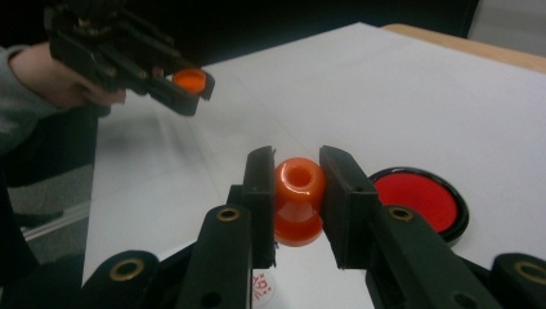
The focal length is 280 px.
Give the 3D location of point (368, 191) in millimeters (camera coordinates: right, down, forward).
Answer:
(23, 9, 67)

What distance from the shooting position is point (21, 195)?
131.3 cm

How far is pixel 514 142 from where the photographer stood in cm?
24.2

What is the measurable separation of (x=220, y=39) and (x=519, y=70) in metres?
0.489

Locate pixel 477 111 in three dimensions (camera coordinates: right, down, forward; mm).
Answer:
(209, -44, 284)

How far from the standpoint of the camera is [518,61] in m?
0.391

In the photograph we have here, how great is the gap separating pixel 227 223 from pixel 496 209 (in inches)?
8.40

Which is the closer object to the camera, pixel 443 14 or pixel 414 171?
pixel 414 171

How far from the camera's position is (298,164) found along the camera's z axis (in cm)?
8.5

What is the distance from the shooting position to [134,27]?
0.253 meters

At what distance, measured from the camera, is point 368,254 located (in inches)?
2.71

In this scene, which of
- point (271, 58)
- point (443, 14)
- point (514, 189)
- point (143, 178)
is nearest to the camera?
point (514, 189)

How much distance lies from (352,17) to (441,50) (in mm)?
431

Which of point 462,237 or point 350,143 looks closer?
point 462,237

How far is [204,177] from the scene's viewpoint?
0.260 meters

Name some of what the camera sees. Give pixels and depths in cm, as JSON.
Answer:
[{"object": "orange stamp", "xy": [298, 204], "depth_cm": 8.3}]

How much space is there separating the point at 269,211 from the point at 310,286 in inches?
4.83

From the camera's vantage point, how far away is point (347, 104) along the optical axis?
32.5 centimetres
